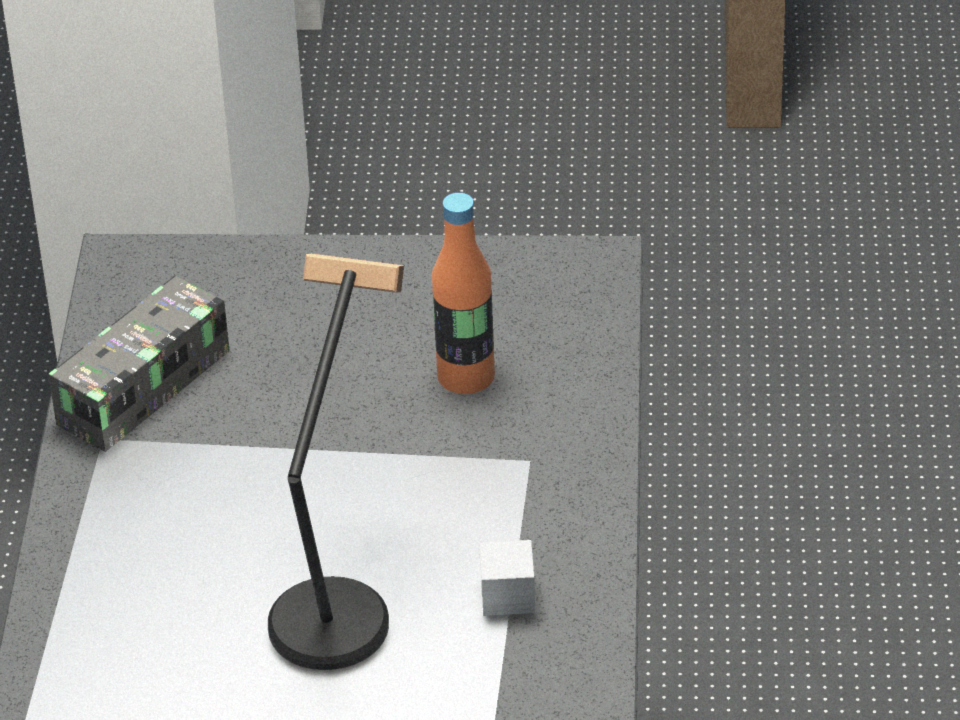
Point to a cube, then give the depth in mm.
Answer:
[507, 577], 3255 mm

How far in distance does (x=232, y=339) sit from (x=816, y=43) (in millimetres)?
2050

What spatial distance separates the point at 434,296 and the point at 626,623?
1.357 feet

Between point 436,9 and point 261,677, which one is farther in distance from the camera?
point 436,9

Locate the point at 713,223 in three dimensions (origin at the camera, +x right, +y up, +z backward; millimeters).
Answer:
(349, 204, -5103)

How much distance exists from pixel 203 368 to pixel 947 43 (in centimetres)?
218.7

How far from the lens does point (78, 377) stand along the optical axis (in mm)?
3456

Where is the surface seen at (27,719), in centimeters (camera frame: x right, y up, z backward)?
(-42.5, -33.8, -320.6)

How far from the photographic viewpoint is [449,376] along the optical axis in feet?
11.54

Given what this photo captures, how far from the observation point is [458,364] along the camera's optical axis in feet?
11.49

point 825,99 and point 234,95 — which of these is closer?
point 234,95

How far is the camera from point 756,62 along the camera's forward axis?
5.18 meters

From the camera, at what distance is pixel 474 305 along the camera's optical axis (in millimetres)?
3450

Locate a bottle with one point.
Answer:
[462, 303]

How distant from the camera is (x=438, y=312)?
3.47 meters

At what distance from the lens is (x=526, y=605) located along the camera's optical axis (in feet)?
10.76

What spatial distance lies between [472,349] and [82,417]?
403mm

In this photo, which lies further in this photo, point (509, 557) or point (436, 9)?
point (436, 9)

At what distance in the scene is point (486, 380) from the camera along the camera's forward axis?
138.86 inches
